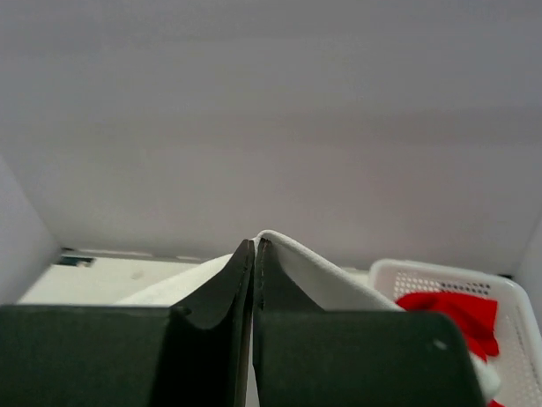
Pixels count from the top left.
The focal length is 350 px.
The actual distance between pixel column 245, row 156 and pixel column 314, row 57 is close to 23.4 centimetres.
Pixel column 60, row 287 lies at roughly 86.2 centimetres from the camera.
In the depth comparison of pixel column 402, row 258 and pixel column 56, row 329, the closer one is pixel column 56, row 329.
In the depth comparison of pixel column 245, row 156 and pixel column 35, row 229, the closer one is pixel column 245, row 156.
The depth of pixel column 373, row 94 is 59.2 centimetres.
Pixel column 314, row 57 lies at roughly 57.7 centimetres from the camera.
